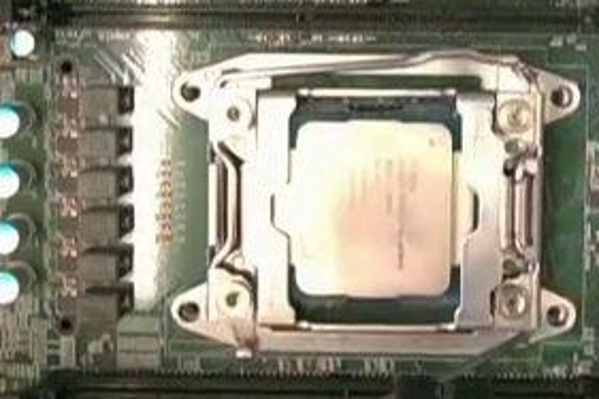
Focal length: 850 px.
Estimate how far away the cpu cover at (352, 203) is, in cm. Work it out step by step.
Actual size ≈ 8.3 cm
Opposite edges: (208, 202), (541, 205)
Apparent size = √((541 − 208)² + (205 − 202)²) = 333 px
Depth = focal length × actual size ÷ apparent size = 850 × 8.3 ÷ 333 = 21.2 cm
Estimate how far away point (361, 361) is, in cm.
21.6
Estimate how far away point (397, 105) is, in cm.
21.1
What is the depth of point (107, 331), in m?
0.216
